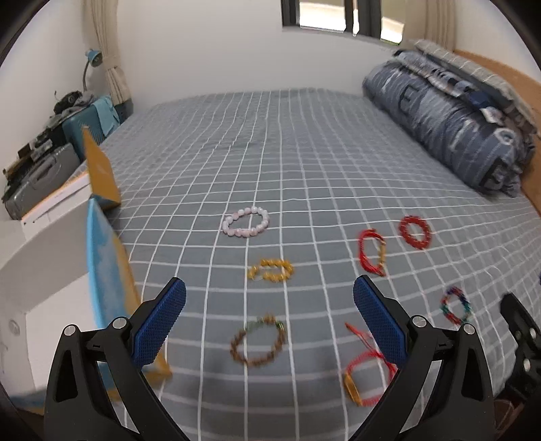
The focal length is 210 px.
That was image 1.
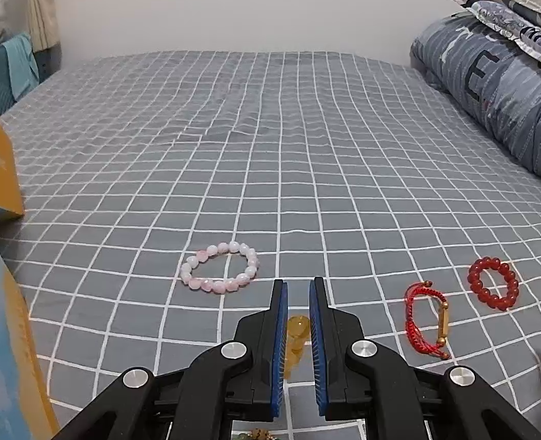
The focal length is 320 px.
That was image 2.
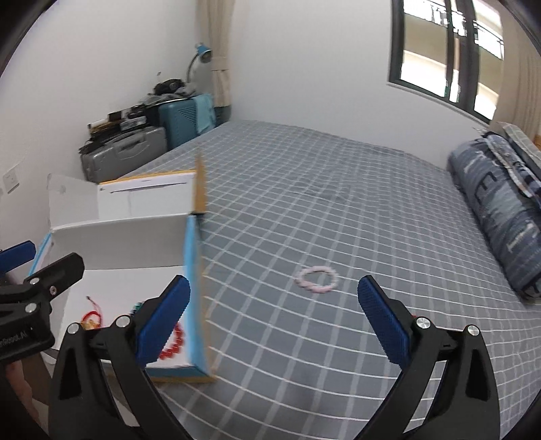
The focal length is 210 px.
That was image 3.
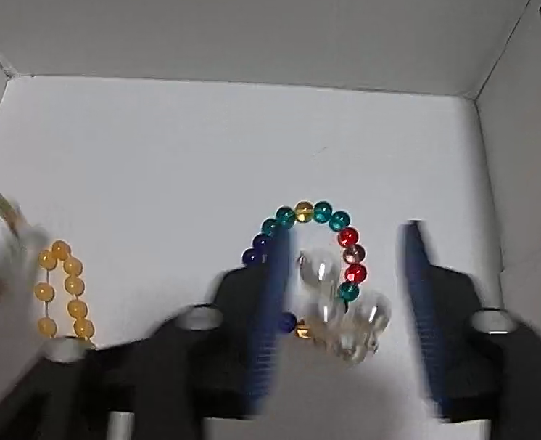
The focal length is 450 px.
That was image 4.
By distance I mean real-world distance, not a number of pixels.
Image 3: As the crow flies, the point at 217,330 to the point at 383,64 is 128.8 centimetres.
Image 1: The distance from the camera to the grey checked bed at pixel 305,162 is 50.3 centimetres.
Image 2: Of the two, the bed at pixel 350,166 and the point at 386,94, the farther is the point at 386,94.
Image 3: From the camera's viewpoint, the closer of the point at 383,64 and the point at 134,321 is the point at 134,321.
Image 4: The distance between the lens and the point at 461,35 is 20.5 centimetres.
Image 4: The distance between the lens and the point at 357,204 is 23.5 centimetres.
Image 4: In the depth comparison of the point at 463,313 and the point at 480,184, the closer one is the point at 463,313.
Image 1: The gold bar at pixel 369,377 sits 16.1 centimetres from the camera.
